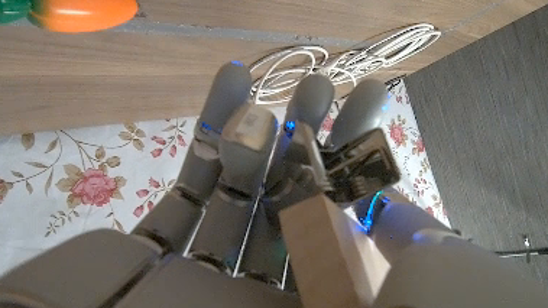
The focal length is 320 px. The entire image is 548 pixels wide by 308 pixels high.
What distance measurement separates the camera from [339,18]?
18.08 inches

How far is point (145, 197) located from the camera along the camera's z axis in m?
0.551

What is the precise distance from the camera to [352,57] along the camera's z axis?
58.9 centimetres

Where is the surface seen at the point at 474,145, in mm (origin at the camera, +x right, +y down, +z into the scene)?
(1163, -35, 1882)

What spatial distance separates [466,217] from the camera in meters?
1.953

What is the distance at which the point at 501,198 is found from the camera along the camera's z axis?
181.1 cm

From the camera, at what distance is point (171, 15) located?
330mm

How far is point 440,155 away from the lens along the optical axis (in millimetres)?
2029

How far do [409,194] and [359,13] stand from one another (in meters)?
0.731

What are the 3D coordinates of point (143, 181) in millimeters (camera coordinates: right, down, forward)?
(-225, 47, 557)

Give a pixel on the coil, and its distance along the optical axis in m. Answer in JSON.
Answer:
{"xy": [341, 57], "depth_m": 0.581}

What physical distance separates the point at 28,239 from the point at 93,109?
0.193 m

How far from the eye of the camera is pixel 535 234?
67.21 inches

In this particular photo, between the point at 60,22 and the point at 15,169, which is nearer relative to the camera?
the point at 60,22

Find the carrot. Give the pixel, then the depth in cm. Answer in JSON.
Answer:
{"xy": [61, 2], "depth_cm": 22.2}

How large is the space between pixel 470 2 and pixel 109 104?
0.588 metres

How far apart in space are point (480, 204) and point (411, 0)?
1809mm

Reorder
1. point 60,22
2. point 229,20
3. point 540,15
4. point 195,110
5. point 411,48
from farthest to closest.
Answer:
point 540,15 → point 411,48 → point 195,110 → point 229,20 → point 60,22
